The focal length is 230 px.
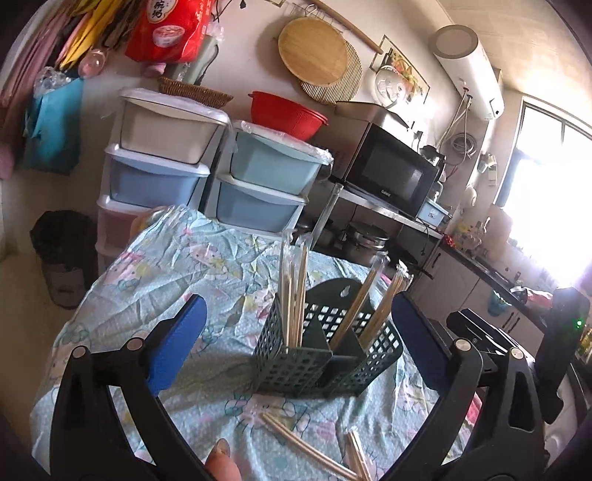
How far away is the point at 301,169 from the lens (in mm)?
723

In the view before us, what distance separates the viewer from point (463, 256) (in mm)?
1316

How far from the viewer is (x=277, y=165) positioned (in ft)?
2.227

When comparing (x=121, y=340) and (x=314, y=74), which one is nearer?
(x=121, y=340)

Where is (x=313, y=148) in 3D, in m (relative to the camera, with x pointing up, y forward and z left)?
(0.280, 0.693, -0.059)

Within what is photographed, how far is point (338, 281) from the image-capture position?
27.7 cm

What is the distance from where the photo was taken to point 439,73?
116.6 centimetres

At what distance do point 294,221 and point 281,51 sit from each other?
0.735 metres

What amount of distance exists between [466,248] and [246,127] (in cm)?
191.6

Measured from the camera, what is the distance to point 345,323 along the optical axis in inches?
10.87

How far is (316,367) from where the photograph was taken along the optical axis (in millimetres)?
231

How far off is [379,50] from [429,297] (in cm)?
172.0

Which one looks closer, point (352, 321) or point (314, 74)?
point (352, 321)

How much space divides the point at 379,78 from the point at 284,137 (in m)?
0.882

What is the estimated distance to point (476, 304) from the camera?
1154 millimetres

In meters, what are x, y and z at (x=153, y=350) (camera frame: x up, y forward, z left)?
(-0.042, 0.064, 0.052)

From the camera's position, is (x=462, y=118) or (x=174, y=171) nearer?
(x=174, y=171)
